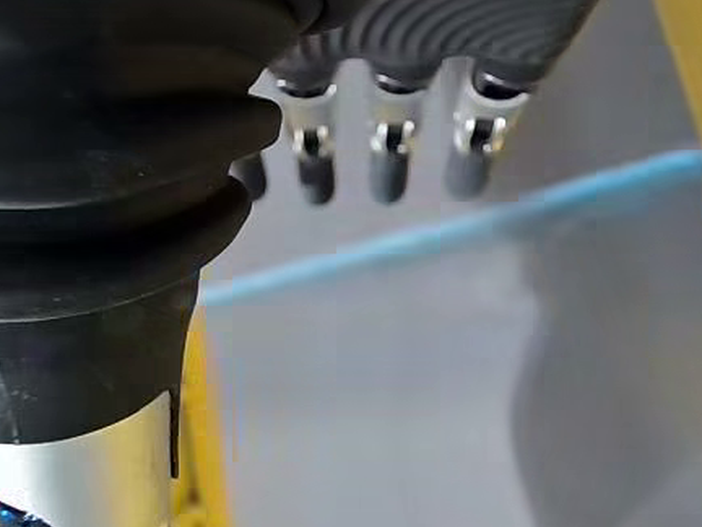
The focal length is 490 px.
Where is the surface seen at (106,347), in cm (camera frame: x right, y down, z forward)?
(-3.4, 1.2, 6.7)

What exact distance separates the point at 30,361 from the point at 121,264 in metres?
0.02

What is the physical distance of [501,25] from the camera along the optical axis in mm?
89

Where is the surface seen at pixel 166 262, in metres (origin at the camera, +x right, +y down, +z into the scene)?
(-0.024, 0.000, 0.064)

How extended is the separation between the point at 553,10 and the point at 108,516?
0.383 ft

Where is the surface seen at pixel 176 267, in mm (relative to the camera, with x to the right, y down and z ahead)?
(-24, 1, 65)

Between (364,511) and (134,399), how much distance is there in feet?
2.04

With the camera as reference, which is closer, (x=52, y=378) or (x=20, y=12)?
(x=20, y=12)

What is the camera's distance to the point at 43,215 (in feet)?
0.18

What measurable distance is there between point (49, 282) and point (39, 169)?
1.4 centimetres

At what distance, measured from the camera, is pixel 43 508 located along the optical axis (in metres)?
0.08

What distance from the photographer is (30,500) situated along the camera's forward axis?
77 mm

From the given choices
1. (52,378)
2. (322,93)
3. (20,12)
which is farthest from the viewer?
(322,93)

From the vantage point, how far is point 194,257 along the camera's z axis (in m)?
0.07

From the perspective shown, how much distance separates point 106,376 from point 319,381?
1.963 ft

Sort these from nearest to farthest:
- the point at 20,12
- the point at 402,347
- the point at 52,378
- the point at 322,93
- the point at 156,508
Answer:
the point at 20,12, the point at 52,378, the point at 156,508, the point at 322,93, the point at 402,347

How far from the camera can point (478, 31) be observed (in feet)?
0.30

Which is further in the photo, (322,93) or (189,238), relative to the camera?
(322,93)

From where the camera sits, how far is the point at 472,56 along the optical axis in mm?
100

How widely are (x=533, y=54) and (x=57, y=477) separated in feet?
0.38

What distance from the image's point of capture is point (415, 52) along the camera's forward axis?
0.315 ft

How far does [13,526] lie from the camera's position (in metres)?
0.08
